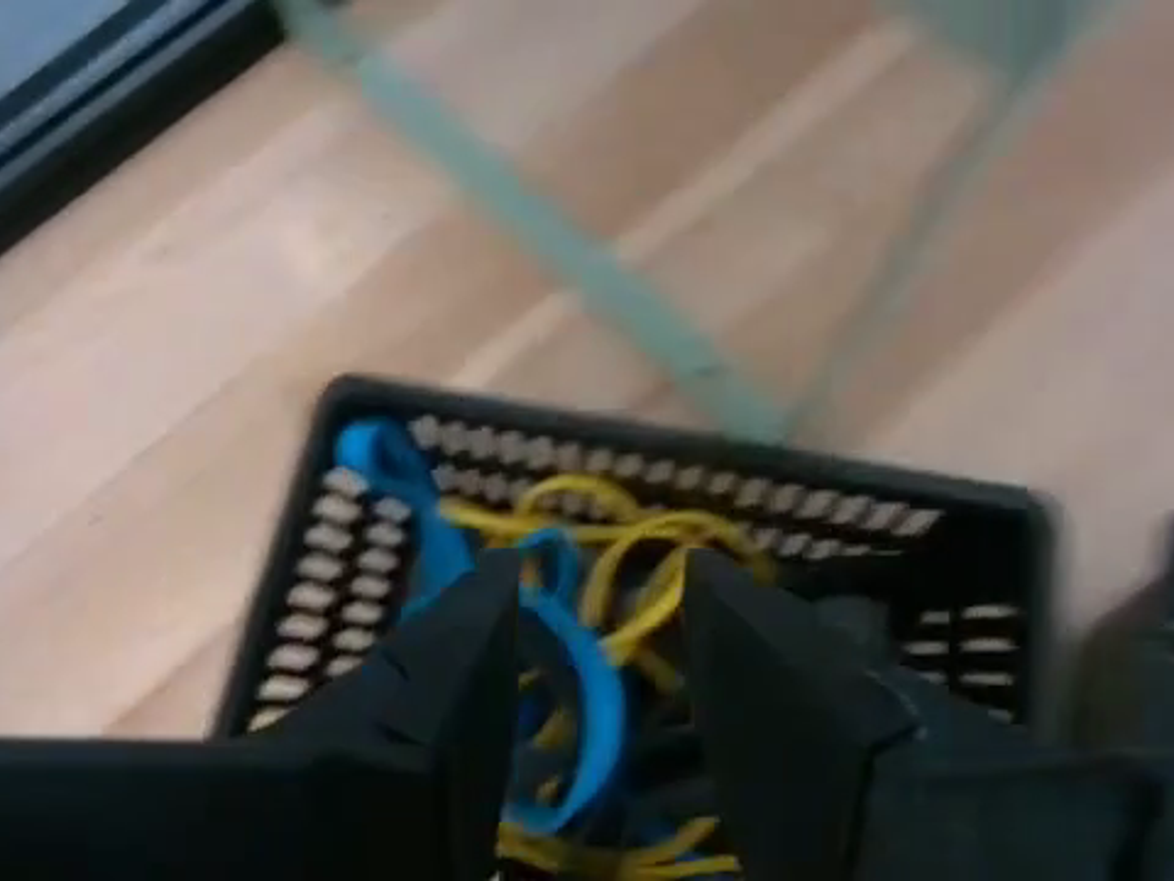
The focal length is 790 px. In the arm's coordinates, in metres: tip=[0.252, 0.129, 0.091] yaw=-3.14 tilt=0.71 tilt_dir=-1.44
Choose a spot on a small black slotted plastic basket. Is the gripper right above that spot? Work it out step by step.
Small black slotted plastic basket: at (820, 505)
Spot straight below the gripper: (607, 641)
Offset right in the picture ≈ 0.047 m
Offset up in the picture ≈ 0.028 m
Picture right, in the arm's axes = (cos(yaw), sin(yaw)) = (cos(-3.14), sin(-3.14)) = (-1.000, -0.002)
Picture up, in the arm's axes = (-sin(yaw), cos(yaw)) = (0.002, -1.000)
Move = offset right · picture right + offset up · picture up = 0.047 · (-1.000, -0.002) + 0.028 · (0.002, -1.000) = (-0.047, -0.028) m
Target = tip + move = (0.252, 0.129) + (-0.047, -0.028) = (0.205, 0.101) m
Distance to move = √((-0.047)² + (-0.028)²) = 0.055 m
Lined up (within 0.02 m)? 0.055 ≥ 0.02, so no
